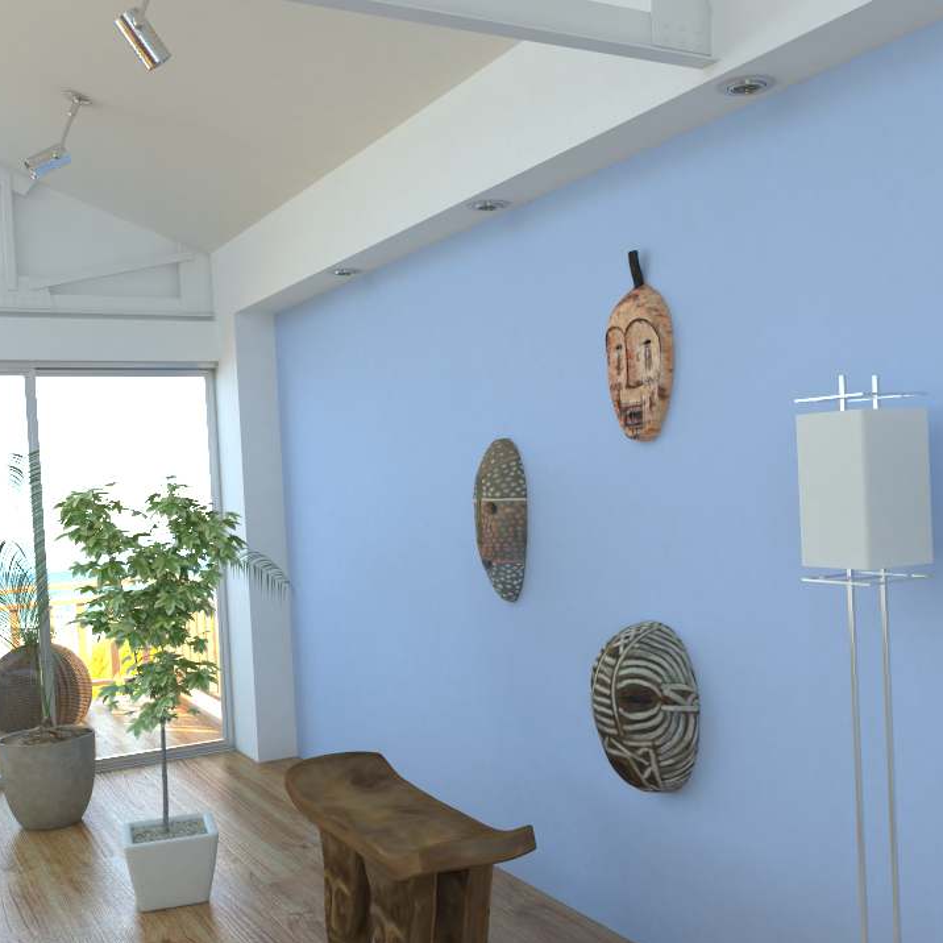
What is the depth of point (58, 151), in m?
4.40
